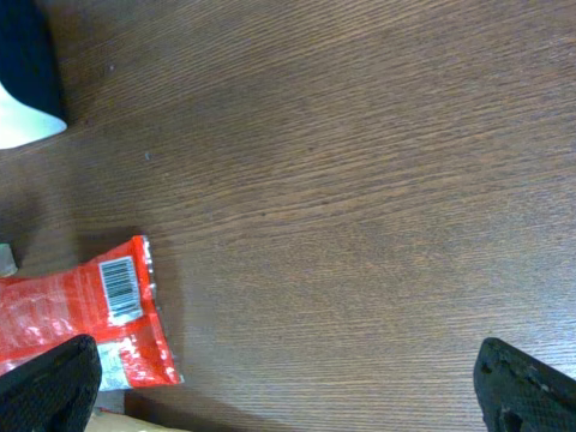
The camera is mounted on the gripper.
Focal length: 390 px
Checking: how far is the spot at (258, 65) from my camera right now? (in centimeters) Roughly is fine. 25 centimeters
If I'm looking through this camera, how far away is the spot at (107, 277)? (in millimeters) 261 millimeters
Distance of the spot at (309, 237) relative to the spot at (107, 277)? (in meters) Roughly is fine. 0.14 meters
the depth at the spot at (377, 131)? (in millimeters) 226 millimeters
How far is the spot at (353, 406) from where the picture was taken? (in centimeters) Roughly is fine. 24 centimeters
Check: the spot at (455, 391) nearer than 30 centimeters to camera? yes
